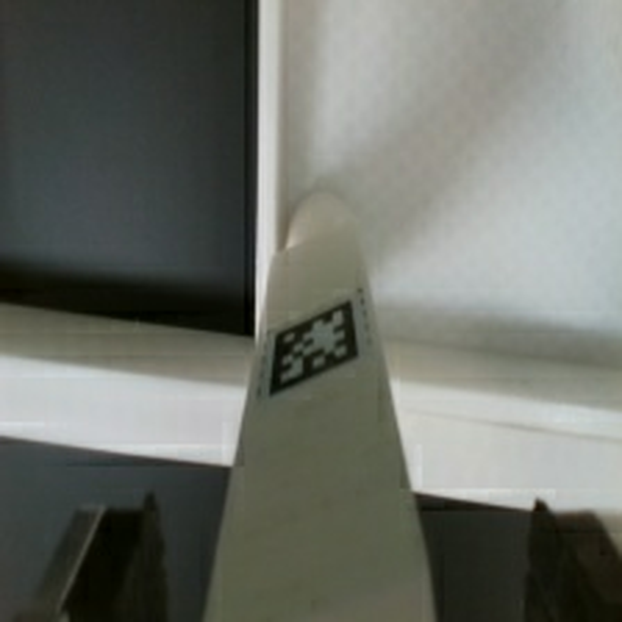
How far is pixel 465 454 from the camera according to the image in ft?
0.586

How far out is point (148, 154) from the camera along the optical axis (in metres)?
0.184

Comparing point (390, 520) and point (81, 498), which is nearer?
point (390, 520)

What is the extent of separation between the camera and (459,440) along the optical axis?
17.8cm

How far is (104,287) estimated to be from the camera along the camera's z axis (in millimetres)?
195

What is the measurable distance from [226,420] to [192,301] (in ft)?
0.125

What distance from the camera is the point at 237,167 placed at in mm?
185

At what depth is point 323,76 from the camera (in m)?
0.176

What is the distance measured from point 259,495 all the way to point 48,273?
0.534ft

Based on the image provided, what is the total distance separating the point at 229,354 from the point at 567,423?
0.458 ft

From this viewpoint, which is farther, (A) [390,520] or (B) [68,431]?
(B) [68,431]

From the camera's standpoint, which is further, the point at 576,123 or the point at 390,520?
the point at 576,123

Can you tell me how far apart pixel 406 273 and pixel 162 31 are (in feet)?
0.378

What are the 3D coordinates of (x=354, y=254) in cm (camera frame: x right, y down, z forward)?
(1.2, -0.9, 14.1)

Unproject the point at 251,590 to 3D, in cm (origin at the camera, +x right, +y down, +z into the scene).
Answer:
(-0.9, 2.3, 6.2)

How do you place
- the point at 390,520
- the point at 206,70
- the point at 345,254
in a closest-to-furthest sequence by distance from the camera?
1. the point at 390,520
2. the point at 345,254
3. the point at 206,70

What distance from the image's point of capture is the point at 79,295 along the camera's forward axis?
19.6 cm

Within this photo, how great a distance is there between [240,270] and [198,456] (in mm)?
48

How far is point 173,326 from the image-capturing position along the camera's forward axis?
0.198m

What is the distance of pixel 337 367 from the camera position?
9.5 cm

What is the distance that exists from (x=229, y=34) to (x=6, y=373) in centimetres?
11.6

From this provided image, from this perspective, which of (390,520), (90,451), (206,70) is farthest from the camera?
(90,451)

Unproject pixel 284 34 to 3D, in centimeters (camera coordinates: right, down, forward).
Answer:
(-1.2, -6.0, 17.3)
